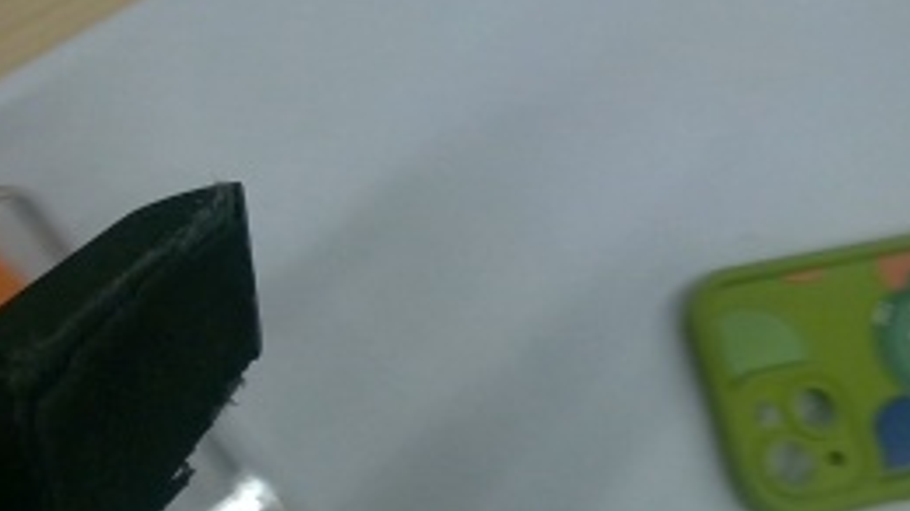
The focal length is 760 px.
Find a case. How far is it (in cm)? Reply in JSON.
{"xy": [883, 362], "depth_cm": 22.9}
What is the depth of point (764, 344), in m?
0.23
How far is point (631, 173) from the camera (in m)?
0.27
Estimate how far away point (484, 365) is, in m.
0.23
